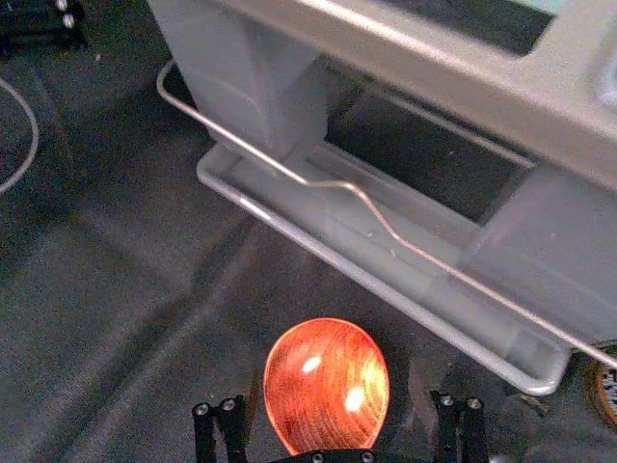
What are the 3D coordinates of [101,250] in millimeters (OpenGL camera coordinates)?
(-132, -11, -241)

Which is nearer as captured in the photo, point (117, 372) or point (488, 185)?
point (117, 372)

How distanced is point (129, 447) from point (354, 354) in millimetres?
126

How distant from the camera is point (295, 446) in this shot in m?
0.170

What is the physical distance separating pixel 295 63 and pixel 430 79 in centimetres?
8.1

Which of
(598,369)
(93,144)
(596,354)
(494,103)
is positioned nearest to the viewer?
(494,103)

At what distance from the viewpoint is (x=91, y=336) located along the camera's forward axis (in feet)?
0.719

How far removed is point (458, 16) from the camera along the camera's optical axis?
1.075ft

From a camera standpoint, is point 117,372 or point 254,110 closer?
point 254,110

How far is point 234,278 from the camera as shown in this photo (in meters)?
0.230

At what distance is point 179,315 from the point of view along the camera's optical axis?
222mm

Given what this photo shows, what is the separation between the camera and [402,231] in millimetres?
230

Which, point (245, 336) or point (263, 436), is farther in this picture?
point (245, 336)

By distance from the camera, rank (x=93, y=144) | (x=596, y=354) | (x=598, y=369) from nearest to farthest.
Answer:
(x=596, y=354) → (x=598, y=369) → (x=93, y=144)

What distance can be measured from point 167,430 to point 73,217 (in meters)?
0.151

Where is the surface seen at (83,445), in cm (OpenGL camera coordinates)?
(-11.7, -11.1, -19.6)

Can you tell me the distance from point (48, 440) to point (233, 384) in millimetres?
100

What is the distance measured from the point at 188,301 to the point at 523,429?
0.631 feet

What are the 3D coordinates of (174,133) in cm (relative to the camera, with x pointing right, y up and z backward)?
(-9.8, 7.2, -27.7)

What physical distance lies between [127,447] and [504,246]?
0.204 m

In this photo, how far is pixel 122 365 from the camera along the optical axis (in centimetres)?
21.1

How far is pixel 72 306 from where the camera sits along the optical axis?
0.745 ft

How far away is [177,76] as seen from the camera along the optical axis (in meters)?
0.297
